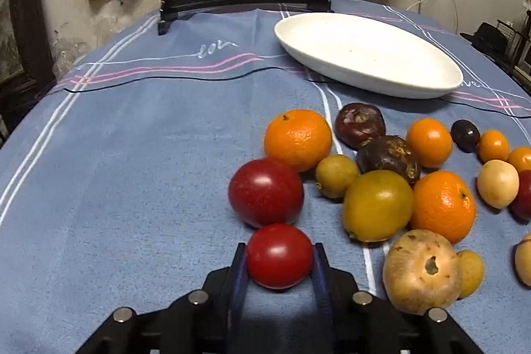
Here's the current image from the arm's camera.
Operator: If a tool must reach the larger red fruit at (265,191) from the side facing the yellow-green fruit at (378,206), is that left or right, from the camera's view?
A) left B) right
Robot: B) right
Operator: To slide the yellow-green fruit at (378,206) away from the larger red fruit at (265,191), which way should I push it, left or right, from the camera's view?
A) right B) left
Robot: A) right
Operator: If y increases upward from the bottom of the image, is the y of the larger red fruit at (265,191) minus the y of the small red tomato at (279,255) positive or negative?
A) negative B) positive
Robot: B) positive
